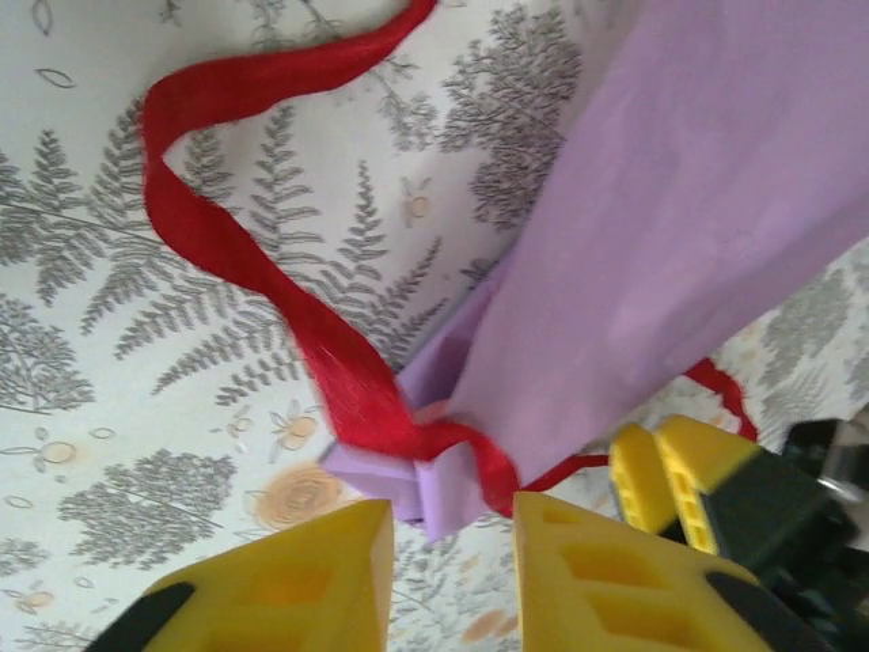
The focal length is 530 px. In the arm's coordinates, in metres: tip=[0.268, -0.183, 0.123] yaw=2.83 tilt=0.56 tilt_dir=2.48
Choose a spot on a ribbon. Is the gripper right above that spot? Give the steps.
Ribbon: at (232, 245)
Where the gripper would land: (277, 267)
Gap right in the image ~ -0.011 m
Gap up in the image ~ 0.010 m
Image right, in the arm's axes = (cos(yaw), sin(yaw)) = (cos(2.83), sin(2.83)) = (-0.952, 0.307)
Image up, in the arm's axes = (-sin(yaw), cos(yaw)) = (-0.307, -0.952)
Move = gap right * image right + gap up * image up = -0.011 * (-0.952, 0.307) + 0.010 * (-0.307, -0.952) = (0.007, -0.013) m
New position = tip + move = (0.268, -0.183) + (0.007, -0.013) = (0.275, -0.196) m
Distance to move = sqrt(0.007**2 + (-0.013)**2) = 0.015 m
Lined up (within 0.02 m)? 0.015 < 0.02, so yes
